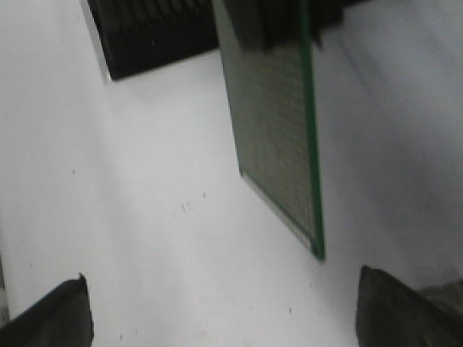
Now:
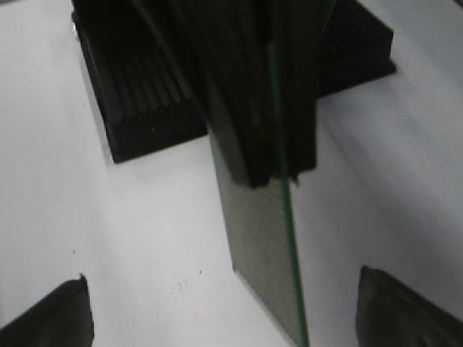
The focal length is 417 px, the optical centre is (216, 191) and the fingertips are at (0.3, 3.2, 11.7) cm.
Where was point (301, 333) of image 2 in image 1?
[316, 226]
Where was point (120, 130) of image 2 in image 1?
[117, 42]
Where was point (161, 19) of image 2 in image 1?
out of view
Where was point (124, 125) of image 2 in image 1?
[121, 37]
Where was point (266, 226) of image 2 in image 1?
[281, 107]
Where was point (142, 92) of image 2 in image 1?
out of view
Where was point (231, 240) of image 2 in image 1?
[238, 137]
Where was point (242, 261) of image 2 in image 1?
[250, 160]
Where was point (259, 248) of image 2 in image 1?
[271, 138]
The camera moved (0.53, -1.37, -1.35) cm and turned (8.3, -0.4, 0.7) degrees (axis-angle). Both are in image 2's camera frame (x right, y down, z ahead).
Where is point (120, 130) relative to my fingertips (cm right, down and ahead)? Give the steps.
Match in image 1: (117, 42)
Lens distortion: small
With the camera's turn undone = (117, 42) rotated by (-8.3, 0.4, -0.7) degrees = (123, 109)
Disparity in y = 109 − 130 = -21 px
Pixels from centre = 109 − 191 = -82 px
Depth = (focal length × move down − pixels from centre × move ahead) ÷ disparity = (417 × (-1.37) − (-82) × (-1.35)) ÷ (-21) = (-571.29 − 110.7) ÷ (-21) = -681.99 ÷ (-21) = 32.5 cm
Right of the camera = (x − centre x) × depth ÷ focal length = (120 − 216) × 32.5 ÷ 417 = -7.5 cm
Down from the camera = (y − centre y) × depth ÷ focal length = (130 − 191) × 32.5 ÷ 417 = -4.8 cm
Offset = (right, down, depth) − fingertips = (-7.5, -4.8, 32.5) − (0.3, 3.2, 11.7) = (-7.8, -8.0, 20.8) cm
Between the fingers? no
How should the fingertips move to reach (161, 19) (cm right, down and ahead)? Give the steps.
Match in image 1: out of view, so can't triangulate
Estimated depth ≈ 9.8 cm
Right of the camera = (x − centre x) × depth ÷ focal length = (161 − 216) × 9.8 ÷ 417 = -1.3 cm
Down from the camera = (y − centre y) × depth ÷ focal length = (19 − 191) × 9.8 ÷ 417 = -4.0 cm
Offset = (right, down, depth) − fingertips = (-1.3, -4.0, 9.8) − (0.3, 3.2, 11.7) = (-1.6, -7.2, -1.9) cm
Between the fingers? no
